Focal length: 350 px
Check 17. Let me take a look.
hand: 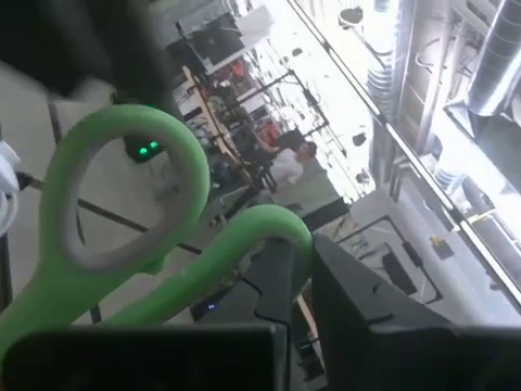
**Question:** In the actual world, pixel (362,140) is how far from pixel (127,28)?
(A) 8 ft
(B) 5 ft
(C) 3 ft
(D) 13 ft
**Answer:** (D) 13 ft

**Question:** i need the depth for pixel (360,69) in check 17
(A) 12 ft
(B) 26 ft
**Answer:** (A) 12 ft

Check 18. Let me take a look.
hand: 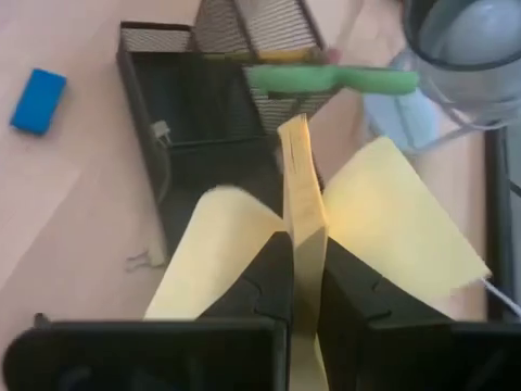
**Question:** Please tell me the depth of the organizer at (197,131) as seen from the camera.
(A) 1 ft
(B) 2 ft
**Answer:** (A) 1 ft

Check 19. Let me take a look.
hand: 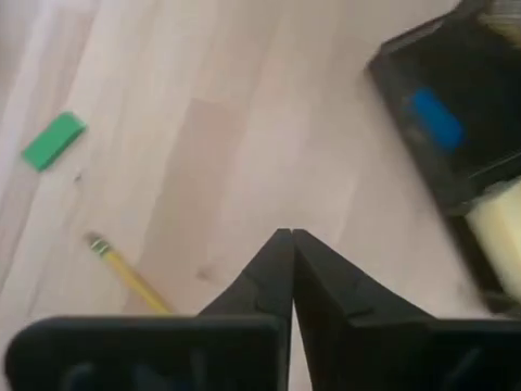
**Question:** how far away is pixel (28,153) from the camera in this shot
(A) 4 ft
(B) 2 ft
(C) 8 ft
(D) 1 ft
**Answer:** (D) 1 ft

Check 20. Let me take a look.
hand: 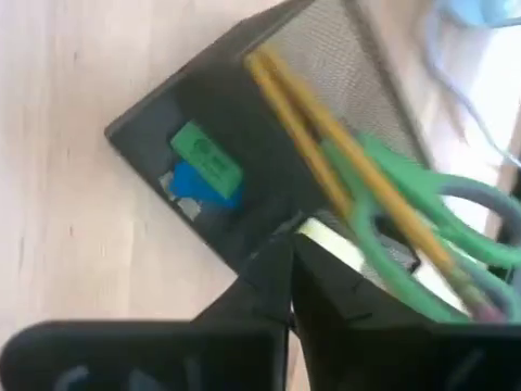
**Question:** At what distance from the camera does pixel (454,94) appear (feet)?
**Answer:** 1 ft

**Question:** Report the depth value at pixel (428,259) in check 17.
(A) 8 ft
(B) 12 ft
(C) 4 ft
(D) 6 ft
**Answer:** (B) 12 ft

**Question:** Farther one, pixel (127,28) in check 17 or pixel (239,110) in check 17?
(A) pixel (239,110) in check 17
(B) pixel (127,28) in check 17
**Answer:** (A) pixel (239,110) in check 17

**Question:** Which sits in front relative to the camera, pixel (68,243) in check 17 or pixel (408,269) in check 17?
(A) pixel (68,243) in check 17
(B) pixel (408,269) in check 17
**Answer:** (A) pixel (68,243) in check 17

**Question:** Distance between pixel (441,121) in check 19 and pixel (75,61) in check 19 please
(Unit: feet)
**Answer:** 1 ft

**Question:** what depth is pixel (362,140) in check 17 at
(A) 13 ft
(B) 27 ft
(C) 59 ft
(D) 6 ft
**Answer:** (A) 13 ft

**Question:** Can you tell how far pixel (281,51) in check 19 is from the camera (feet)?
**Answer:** 1 ft

